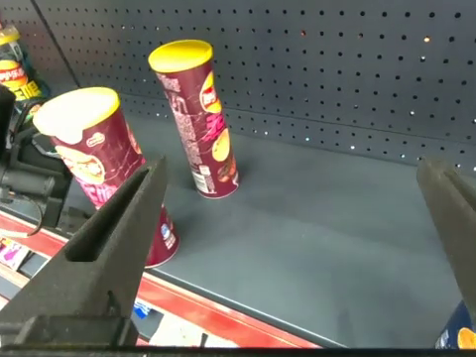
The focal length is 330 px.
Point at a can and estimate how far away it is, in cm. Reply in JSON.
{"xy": [180, 60], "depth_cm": 33.5}
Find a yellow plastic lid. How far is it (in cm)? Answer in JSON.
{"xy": [72, 112], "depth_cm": 26.8}
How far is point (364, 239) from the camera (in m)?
0.385
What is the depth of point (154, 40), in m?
0.541
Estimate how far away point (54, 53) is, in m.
0.677
